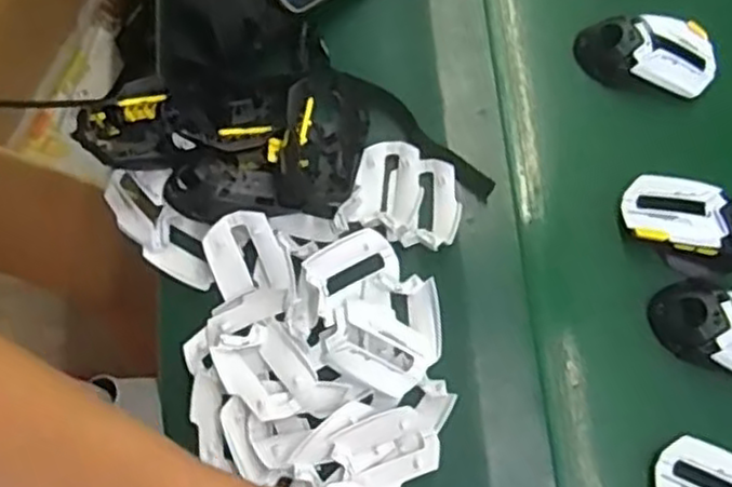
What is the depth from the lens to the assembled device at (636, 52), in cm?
68.1
